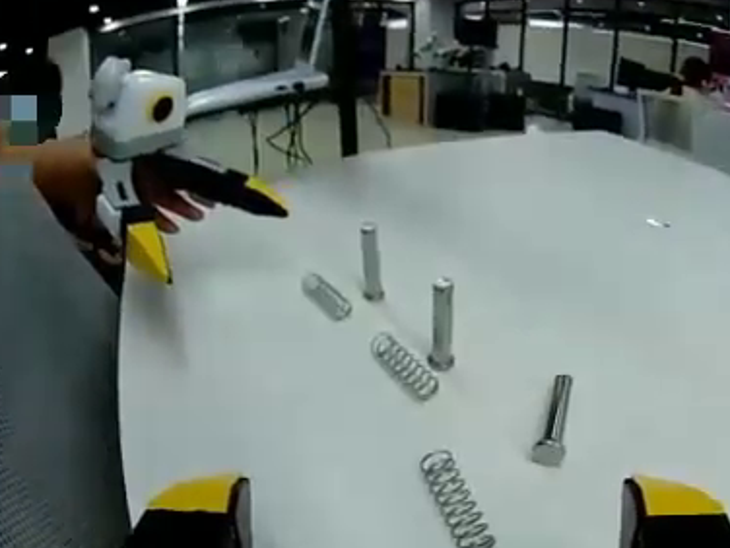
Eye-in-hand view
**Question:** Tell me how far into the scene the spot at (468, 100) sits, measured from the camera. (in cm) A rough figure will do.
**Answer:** 478 centimeters

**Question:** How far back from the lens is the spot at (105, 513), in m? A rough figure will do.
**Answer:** 0.19 meters

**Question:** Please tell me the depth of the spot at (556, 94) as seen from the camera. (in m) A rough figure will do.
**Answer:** 4.36 meters

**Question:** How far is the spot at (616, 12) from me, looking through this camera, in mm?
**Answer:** 3704 millimeters

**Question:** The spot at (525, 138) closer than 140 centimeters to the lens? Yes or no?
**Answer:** Yes

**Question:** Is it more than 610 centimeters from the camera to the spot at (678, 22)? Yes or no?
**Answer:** No

